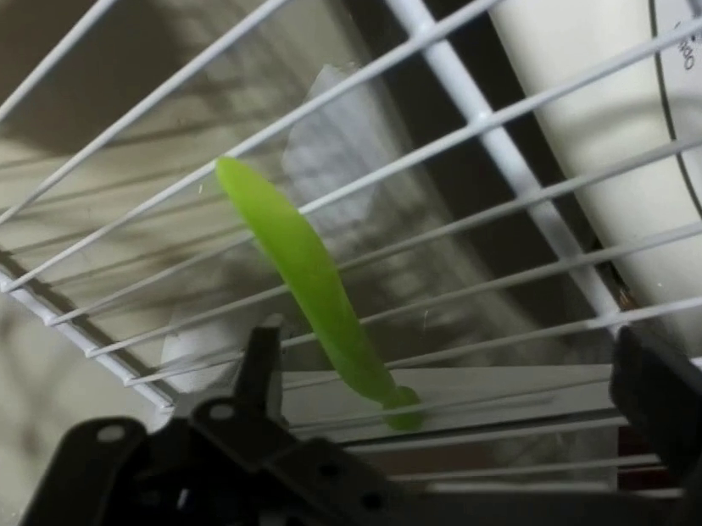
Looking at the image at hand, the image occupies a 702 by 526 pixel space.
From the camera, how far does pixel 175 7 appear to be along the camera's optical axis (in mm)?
465

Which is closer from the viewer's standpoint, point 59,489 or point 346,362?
point 59,489

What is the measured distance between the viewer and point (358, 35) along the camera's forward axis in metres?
0.648

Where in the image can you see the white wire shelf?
[476, 106]

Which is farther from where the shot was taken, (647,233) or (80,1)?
(80,1)

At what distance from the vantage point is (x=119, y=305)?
14.46 inches

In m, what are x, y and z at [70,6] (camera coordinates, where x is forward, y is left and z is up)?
(0.392, 0.178, 0.163)

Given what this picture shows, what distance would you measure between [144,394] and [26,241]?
106mm

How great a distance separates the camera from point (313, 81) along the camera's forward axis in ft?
1.880

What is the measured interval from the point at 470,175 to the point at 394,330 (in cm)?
26.5

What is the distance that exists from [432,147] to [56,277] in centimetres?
26.5

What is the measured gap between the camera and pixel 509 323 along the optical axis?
0.753 metres

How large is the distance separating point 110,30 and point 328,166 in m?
0.212

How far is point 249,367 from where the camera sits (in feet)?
0.435

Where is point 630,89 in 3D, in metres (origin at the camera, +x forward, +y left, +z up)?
(0.299, -0.132, 0.082)

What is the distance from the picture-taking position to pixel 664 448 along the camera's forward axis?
0.138m

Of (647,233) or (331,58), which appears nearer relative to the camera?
(647,233)

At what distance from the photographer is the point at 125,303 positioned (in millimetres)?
370
